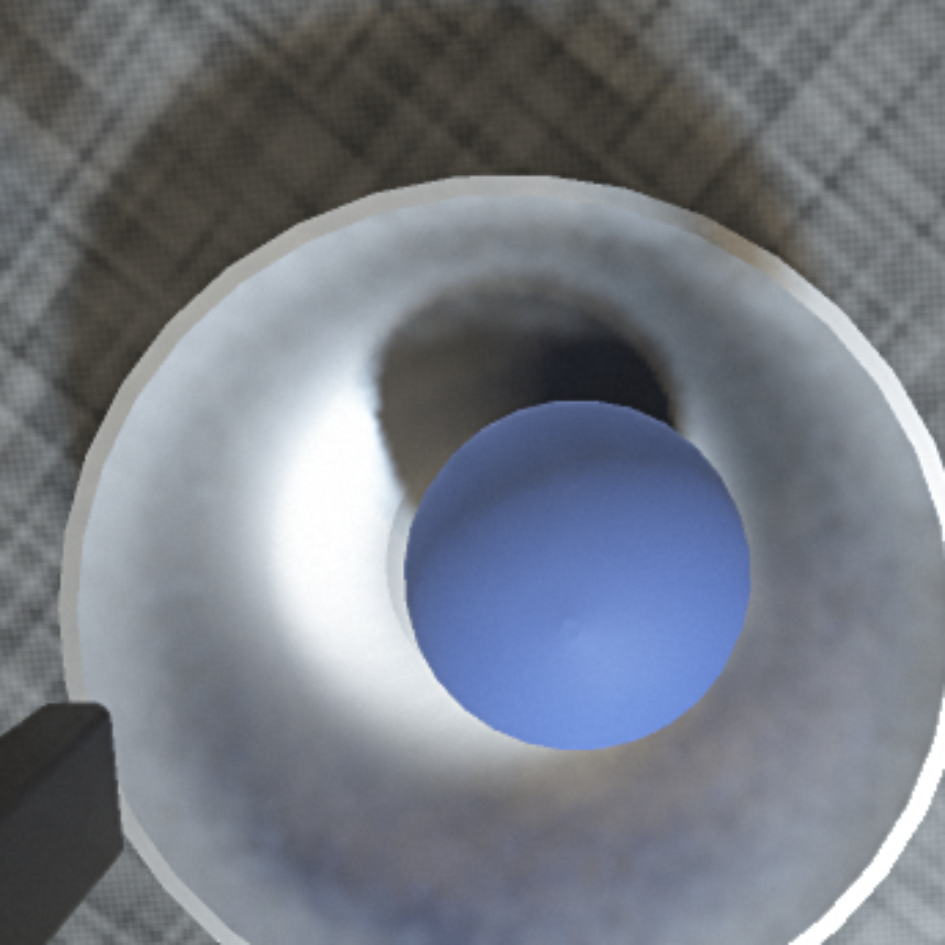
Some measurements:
Please tell me if, in the camera image, the end effector must shift up or down to be aimed at the ball. Format: JSON
Answer: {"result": "up"}
Left or right: where is the bowl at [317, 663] relative to the jaws? Format: JSON
Answer: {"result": "left"}
Check whether the point at [608, 278] sits less than 70 millimetres away from the jaw tips. Format: JSON
Answer: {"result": false}
What's the left-right separation from the fingertips to the ball (mm)? Format: JSON Use signs: + is right.
Answer: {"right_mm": 3}
If the gripper moves 50 millimetres in the direction it points, is it still short of the ball, or not? Format: JSON
Answer: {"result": false}
